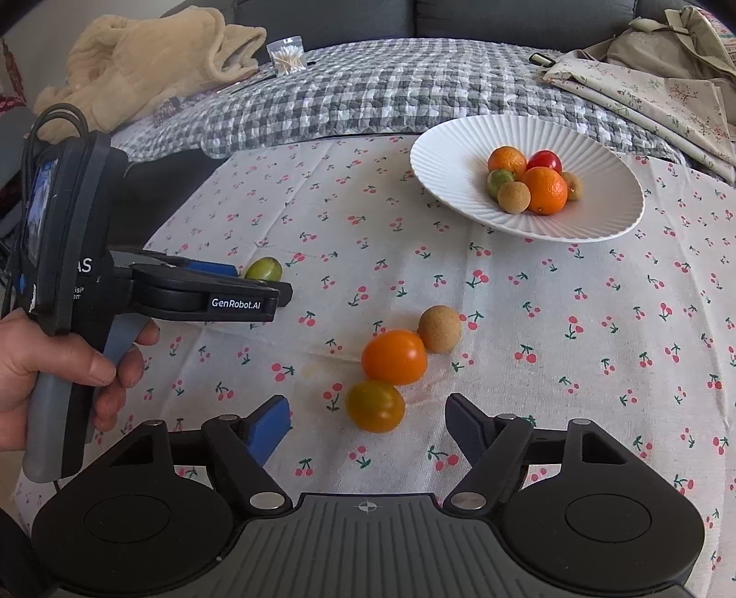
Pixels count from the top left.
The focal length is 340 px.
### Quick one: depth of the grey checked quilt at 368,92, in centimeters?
39.8 cm

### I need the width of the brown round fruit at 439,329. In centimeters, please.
2.7 cm

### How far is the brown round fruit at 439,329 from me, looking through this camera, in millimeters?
199 mm

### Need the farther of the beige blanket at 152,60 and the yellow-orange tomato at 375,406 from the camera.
The beige blanket

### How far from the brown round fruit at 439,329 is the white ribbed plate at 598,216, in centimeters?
17.1 cm

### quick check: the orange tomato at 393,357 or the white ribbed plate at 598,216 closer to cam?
The orange tomato

